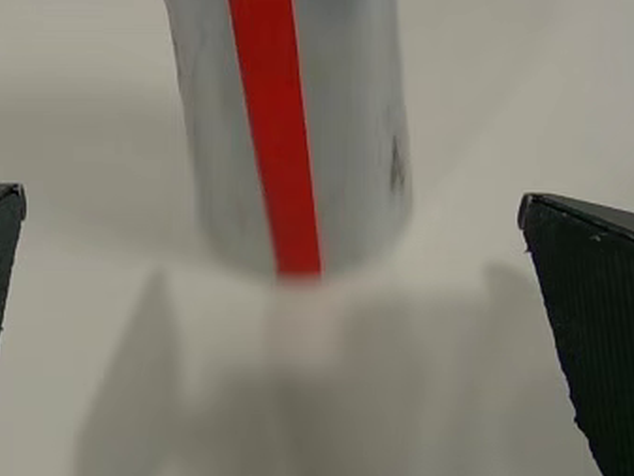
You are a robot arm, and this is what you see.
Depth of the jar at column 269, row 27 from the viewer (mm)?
134 mm.
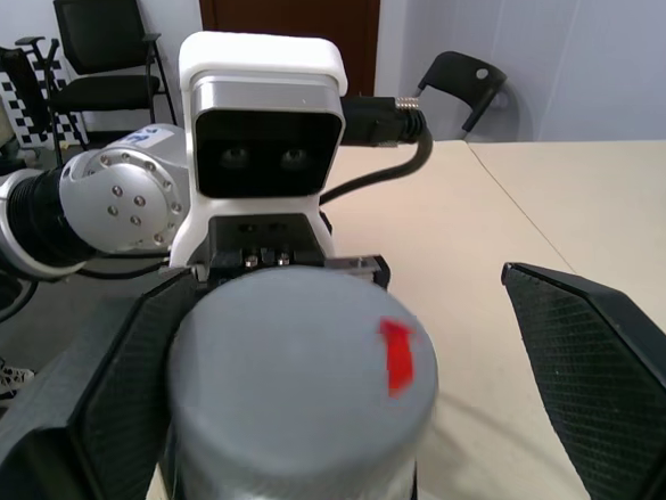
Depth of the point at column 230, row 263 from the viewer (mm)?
138 mm.
